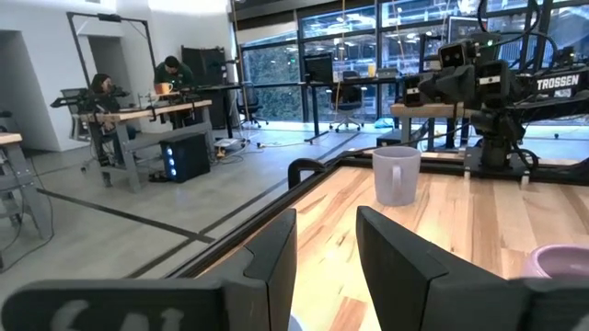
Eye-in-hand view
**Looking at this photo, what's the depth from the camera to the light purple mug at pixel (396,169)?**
Maybe 54.7 centimetres.

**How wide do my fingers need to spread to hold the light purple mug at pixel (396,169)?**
It's about 7.8 centimetres across.

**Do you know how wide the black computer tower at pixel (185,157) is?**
Something like 49.3 centimetres.

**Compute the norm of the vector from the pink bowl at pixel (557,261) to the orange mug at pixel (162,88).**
About 371.9 centimetres apart.

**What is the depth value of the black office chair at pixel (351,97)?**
Approximately 451.6 centimetres.

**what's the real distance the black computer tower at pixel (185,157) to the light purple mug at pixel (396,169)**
Approximately 324.0 centimetres.

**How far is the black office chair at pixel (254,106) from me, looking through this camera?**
560.2 centimetres from the camera.

